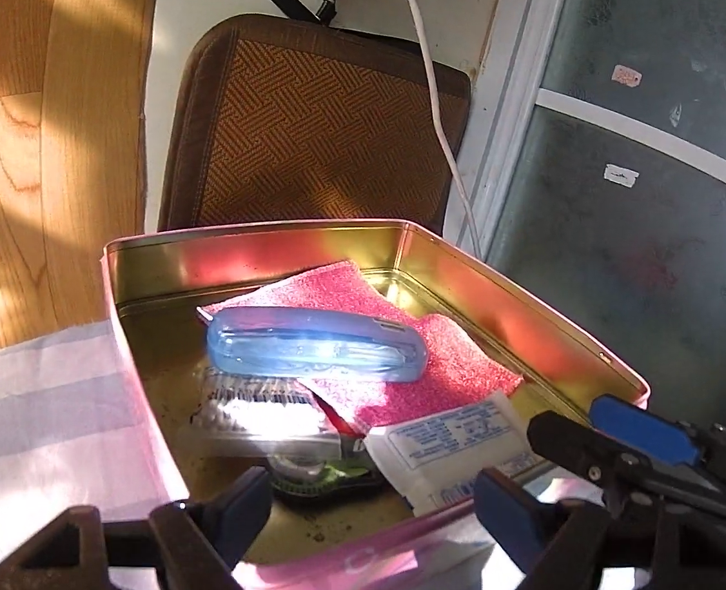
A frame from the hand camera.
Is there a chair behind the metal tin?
Yes, there is
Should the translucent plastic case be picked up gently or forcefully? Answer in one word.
Gently
the white printed packet @ (446, 449) vs the blue case @ (314, 343), which is further away
The blue case
Can you tell how far the spot at pixel (550, 162) is from the camera? No need to be exact.
538 mm
what is distance of the pink cloth @ (433, 369) to the camera
No need to be exact.
346 mm
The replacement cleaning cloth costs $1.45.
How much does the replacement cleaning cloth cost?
The replacement cleaning cloth costs $1.45.
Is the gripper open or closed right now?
It looks open
